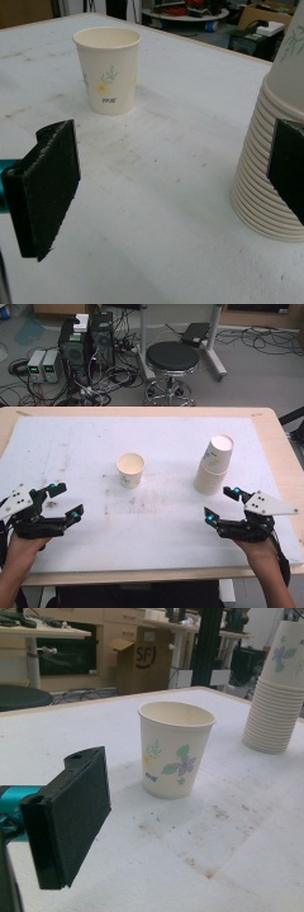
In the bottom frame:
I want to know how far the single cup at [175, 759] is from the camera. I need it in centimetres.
The single cup at [175, 759] sits about 24.8 centimetres away.
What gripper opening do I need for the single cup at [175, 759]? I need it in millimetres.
58 millimetres or so.
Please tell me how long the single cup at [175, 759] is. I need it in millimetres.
Probably 100 millimetres.
